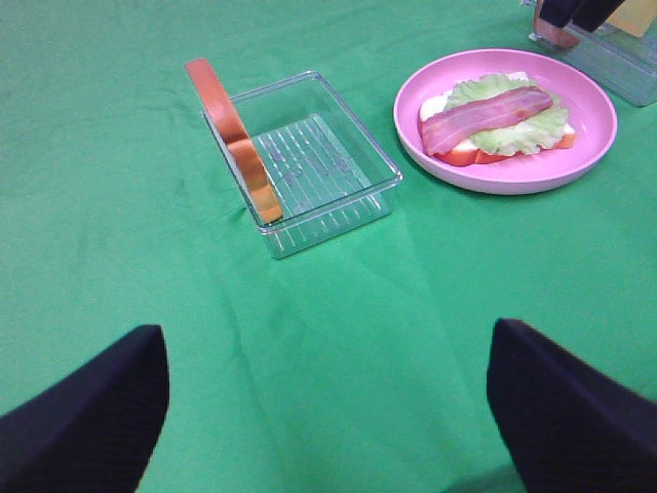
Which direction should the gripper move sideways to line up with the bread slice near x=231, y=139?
Left.
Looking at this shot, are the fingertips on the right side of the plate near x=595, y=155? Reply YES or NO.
NO.
